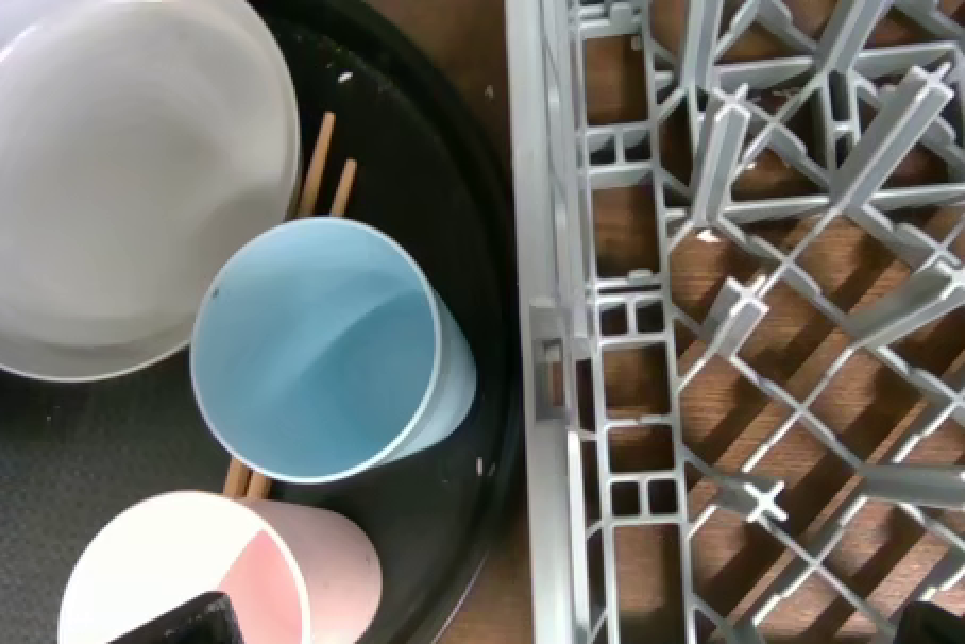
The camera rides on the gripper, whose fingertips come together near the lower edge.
required lateral move for the round black tray @ (20, 468) ... left
fingertips to the round black tray @ (20, 468) along approach axis ... 182 millimeters
